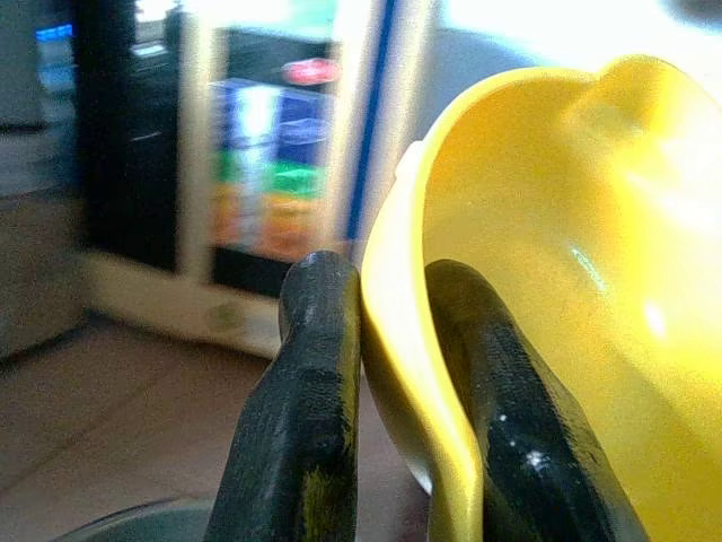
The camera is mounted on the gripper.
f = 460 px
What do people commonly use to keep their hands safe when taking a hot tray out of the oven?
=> Oven mitts.
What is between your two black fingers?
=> The rim of a yellow bowl.
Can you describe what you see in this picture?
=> Two black gripper fingers are pinching the rim of a shiny yellow bowl, with a blurry background that includes a pale-framed object with a colourful panel.
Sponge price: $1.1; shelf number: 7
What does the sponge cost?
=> $1.1
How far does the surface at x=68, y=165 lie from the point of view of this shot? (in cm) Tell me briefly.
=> 29.5 cm or so.
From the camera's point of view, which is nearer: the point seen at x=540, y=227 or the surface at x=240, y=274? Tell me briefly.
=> Should be the point seen at x=540, y=227.
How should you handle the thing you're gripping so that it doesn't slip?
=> Keep a firm, steady grip on its rim.
